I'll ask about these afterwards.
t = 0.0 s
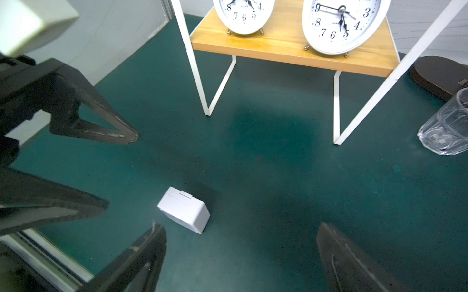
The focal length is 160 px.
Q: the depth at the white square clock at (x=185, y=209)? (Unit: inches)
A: 9.1
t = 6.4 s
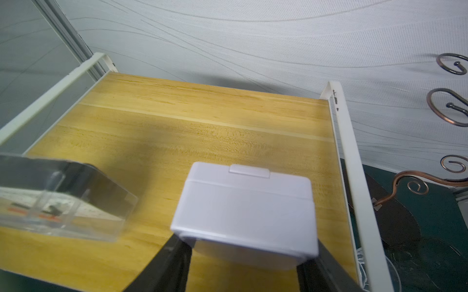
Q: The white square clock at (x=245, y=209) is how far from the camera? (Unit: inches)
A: 2.8
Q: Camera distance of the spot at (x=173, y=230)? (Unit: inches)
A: 2.8
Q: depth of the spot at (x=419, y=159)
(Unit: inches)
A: 18.1
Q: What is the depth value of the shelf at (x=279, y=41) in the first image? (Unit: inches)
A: 9.6
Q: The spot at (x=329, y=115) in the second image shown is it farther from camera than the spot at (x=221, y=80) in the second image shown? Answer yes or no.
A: no
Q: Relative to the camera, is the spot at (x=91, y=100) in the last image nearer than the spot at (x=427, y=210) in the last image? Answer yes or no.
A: yes
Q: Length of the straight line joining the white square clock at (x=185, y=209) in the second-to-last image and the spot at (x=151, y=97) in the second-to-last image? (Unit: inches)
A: 13.1
